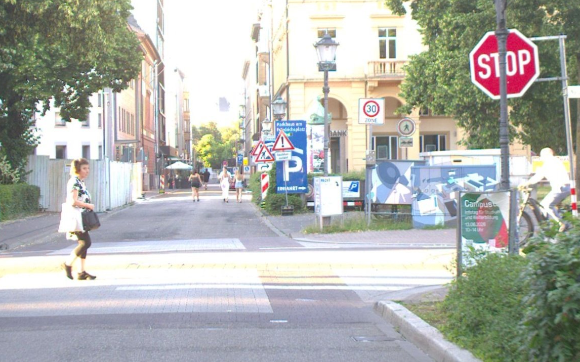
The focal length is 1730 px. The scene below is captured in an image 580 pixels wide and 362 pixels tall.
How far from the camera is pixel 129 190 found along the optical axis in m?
73.3

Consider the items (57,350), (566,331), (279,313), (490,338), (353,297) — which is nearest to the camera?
(566,331)

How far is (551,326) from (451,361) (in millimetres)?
3043

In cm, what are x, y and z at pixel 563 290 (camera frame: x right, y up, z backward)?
(172, -68, -1096)

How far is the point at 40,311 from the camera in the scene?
19740 millimetres

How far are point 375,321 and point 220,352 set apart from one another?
341 centimetres

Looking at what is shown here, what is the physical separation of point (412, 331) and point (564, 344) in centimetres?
589

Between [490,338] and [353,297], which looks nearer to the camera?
[490,338]

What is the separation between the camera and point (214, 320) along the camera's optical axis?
18.2 metres

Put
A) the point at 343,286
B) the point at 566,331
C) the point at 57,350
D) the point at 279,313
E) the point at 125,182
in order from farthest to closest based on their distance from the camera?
the point at 125,182 → the point at 343,286 → the point at 279,313 → the point at 57,350 → the point at 566,331

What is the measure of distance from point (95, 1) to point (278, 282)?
14.9m

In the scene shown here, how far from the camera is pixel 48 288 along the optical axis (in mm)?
22807

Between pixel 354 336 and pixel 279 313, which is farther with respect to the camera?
pixel 279 313

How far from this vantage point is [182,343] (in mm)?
16029

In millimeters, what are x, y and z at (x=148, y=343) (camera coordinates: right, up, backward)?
(-1314, -1495, -15992)

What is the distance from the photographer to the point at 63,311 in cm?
1967

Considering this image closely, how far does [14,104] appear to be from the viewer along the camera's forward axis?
5256 centimetres

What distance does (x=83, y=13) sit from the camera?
1431 inches

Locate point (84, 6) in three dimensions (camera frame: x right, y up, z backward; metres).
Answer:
(-4.32, 3.64, -36.33)

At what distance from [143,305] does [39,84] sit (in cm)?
4005

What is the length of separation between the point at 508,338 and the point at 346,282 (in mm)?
10789

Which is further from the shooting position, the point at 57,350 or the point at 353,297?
the point at 353,297

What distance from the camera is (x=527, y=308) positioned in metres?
11.5
